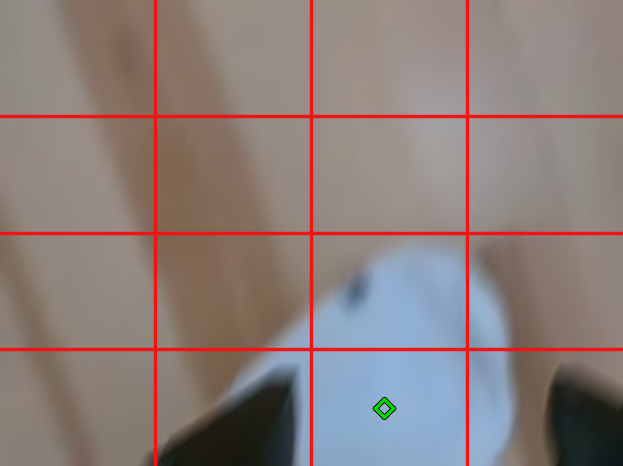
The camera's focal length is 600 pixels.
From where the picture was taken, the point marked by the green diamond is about 0.192 m away.
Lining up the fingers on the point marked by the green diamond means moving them 0.002 m left and 0.045 m down.
